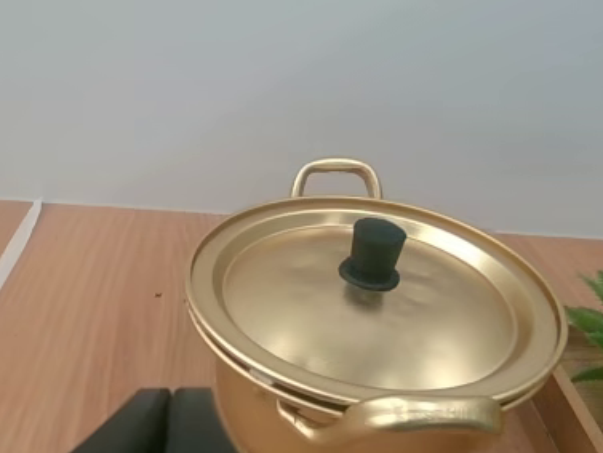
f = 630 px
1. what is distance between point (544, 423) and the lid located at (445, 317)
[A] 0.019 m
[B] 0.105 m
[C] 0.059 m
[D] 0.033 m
[B]
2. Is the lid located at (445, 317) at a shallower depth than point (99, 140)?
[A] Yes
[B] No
[A]
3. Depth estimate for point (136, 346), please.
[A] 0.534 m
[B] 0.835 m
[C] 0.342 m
[C]
